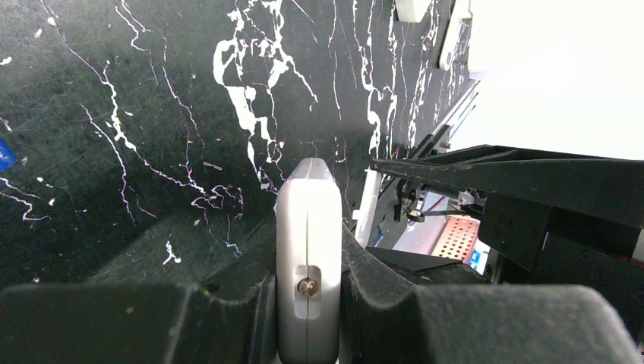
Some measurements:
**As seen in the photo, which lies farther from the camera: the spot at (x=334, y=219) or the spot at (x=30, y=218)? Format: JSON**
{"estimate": "spot at (x=30, y=218)"}

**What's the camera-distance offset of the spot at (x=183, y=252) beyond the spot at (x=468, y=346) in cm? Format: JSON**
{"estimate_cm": 13.9}

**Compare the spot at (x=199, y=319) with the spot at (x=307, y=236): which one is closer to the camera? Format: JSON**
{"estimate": "spot at (x=199, y=319)"}

